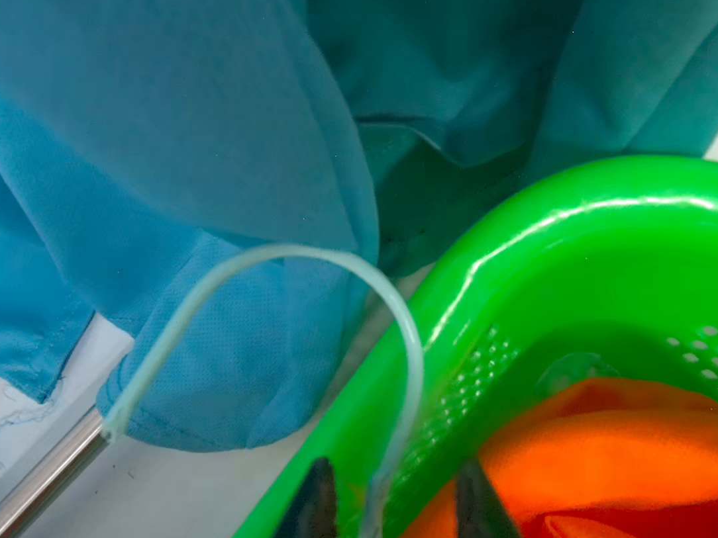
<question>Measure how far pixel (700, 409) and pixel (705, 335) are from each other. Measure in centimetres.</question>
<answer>About 2.9 centimetres</answer>
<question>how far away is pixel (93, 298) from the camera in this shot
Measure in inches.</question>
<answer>About 8.0 inches</answer>
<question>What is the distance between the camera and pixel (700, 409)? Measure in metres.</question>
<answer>About 0.133 metres</answer>
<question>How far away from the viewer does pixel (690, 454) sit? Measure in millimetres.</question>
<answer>About 122 millimetres</answer>
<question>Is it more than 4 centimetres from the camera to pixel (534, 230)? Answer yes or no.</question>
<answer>Yes</answer>
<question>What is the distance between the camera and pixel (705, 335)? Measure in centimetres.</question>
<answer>About 11.8 centimetres</answer>
